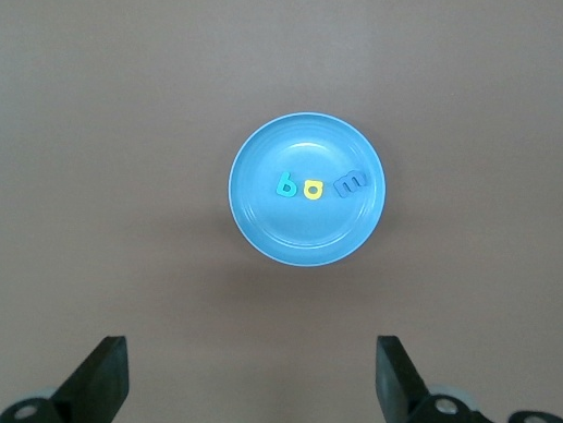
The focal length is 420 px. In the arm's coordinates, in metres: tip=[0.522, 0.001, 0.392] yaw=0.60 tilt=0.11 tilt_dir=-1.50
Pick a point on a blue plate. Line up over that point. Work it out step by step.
Blue plate: at (306, 181)
Spot straight below the gripper: (288, 179)
Error right in the image ≈ 0.023 m
Error up in the image ≈ -0.004 m
Image right, in the arm's axes = (cos(yaw), sin(yaw)) = (cos(0.60), sin(0.60)) = (0.825, 0.565)
Image up, in the arm's axes = (-sin(yaw), cos(yaw)) = (-0.565, 0.825)
Move = error right · image right + error up · image up = 0.023 · (0.825, 0.565) + (-0.004) · (-0.565, 0.825) = (0.021, 0.010) m
Target = tip + move = (0.522, 0.001) + (0.021, 0.010) = (0.543, 0.011) m
Distance to move = √(0.021² + 0.010²) = 0.023 m
Lined up before the move (within 0.02 m)? 0.023 ≥ 0.02, so no
